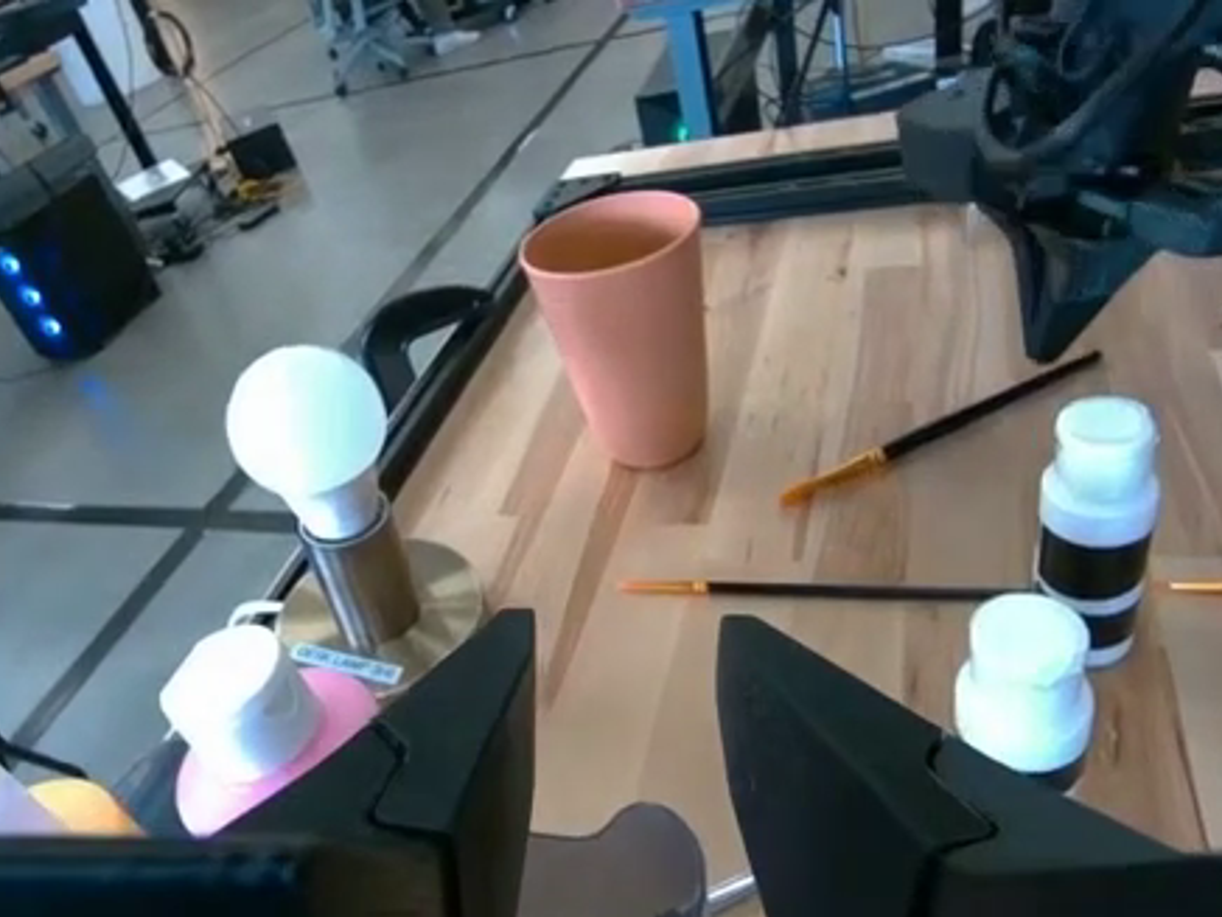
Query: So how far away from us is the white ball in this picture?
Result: 32.9 centimetres
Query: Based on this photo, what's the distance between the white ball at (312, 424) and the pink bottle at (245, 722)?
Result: 15.9 centimetres
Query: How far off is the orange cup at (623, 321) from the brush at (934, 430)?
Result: 16.3 centimetres
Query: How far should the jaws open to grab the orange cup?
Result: 7.2 centimetres
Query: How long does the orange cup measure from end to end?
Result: 13.5 centimetres
